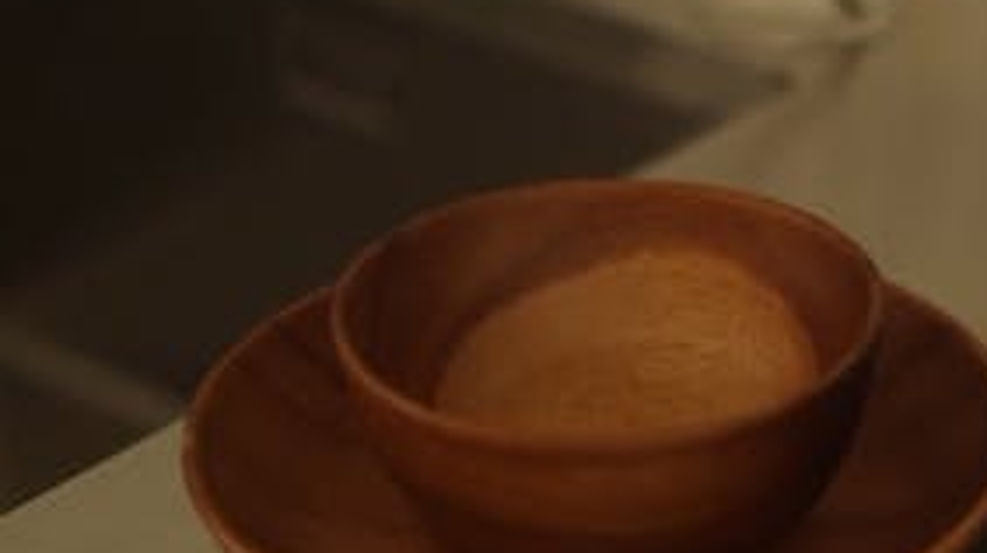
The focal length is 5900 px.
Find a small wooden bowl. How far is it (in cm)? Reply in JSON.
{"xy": [610, 376], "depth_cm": 155.9}
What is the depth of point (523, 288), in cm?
156.4
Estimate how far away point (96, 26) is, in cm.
207.6
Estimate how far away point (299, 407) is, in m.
1.574
